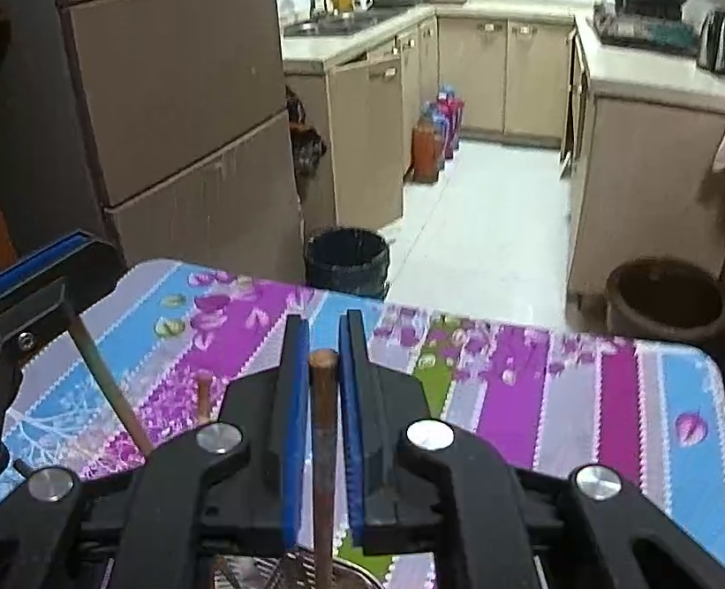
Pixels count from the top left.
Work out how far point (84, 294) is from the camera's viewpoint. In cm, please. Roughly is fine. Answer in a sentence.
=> In camera coordinates, point (84, 294) has a depth of 14 cm.
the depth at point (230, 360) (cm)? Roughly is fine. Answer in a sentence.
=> Measured from the camera, point (230, 360) is 58 cm away.
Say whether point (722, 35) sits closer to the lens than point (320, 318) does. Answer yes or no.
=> No.
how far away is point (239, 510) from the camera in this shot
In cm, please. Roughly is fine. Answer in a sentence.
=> Point (239, 510) appears at a camera distance of 7 cm.
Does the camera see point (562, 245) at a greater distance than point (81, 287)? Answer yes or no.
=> Yes.
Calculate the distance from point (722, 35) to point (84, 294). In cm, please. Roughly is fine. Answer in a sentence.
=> The 3D distance between point (722, 35) and point (84, 294) comes to 186 cm.
